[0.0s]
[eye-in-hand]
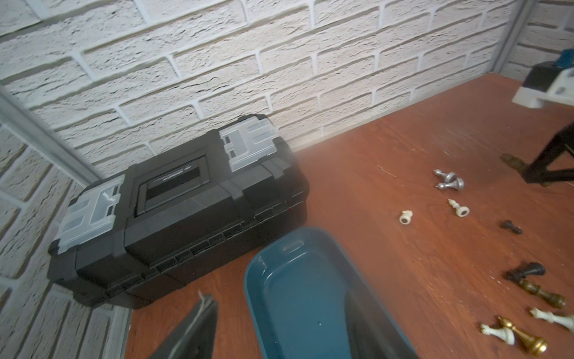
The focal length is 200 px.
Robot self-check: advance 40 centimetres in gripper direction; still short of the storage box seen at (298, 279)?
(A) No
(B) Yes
A

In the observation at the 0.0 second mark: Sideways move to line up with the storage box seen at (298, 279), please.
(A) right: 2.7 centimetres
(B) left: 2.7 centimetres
A

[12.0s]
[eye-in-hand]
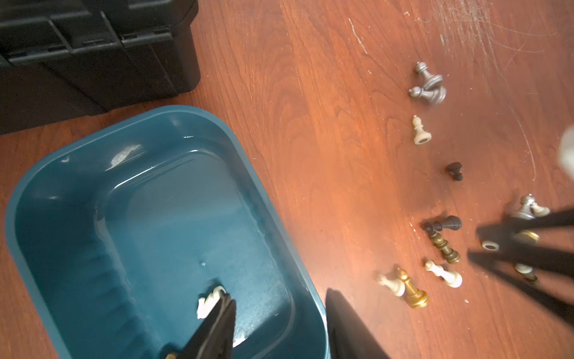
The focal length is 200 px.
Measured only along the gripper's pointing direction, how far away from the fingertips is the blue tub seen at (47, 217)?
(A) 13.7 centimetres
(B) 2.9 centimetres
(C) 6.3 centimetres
C

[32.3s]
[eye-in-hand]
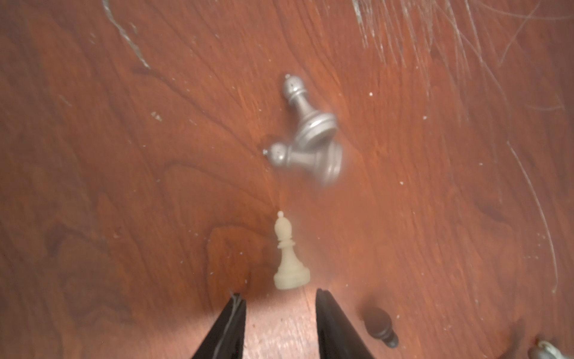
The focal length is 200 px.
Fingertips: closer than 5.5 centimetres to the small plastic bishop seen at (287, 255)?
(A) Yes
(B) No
A

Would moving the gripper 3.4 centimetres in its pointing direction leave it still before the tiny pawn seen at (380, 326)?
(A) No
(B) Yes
A

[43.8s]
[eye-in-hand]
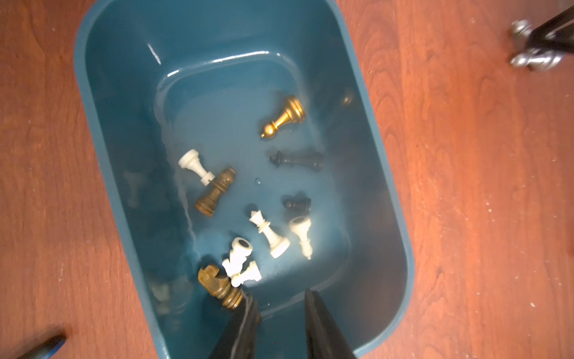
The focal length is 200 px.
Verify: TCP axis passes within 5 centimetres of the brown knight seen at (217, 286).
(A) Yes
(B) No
B

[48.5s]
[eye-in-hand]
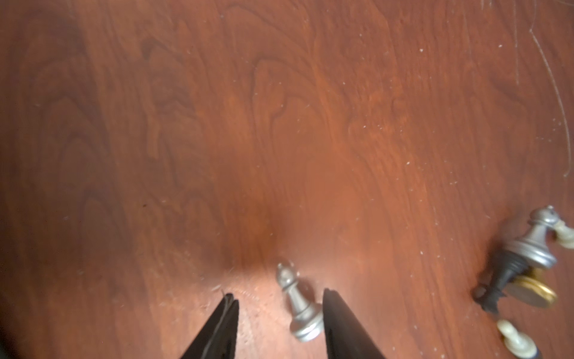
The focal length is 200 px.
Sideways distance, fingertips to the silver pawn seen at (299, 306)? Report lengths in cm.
right: 1.1 centimetres

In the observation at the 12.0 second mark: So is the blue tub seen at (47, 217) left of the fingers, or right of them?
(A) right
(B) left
B

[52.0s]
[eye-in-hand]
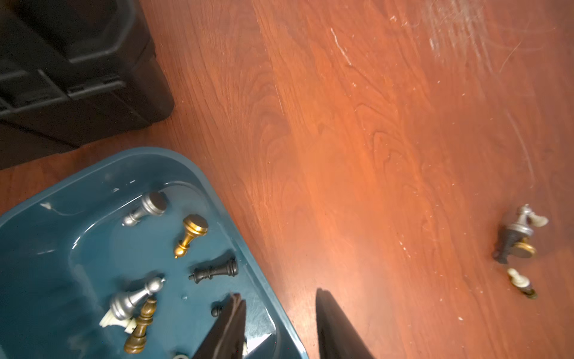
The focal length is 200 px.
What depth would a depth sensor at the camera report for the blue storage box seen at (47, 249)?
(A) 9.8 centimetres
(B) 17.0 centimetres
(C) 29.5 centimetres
B

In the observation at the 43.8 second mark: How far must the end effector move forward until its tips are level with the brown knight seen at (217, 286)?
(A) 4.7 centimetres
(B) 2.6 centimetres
A

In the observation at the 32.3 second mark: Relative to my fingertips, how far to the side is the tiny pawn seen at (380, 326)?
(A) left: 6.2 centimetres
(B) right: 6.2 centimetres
B

